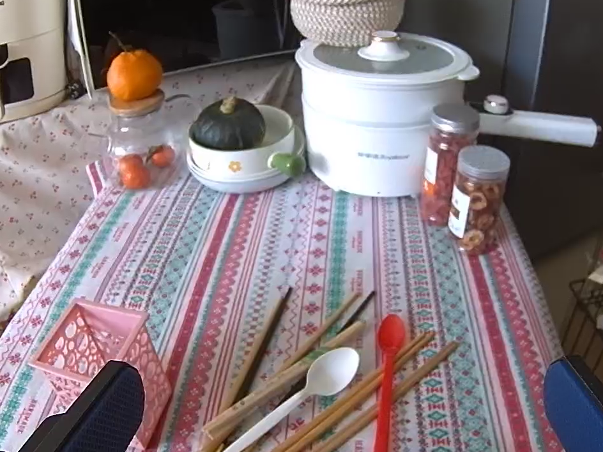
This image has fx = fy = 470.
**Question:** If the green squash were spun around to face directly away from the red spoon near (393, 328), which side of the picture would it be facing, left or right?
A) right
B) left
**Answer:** B

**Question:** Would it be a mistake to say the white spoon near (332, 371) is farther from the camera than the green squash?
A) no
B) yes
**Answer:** B

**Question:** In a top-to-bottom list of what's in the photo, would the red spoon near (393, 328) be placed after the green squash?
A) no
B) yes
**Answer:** B

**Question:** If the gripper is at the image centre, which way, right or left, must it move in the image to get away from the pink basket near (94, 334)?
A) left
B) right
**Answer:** B

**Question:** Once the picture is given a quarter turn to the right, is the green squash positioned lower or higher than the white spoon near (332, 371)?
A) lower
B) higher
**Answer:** B

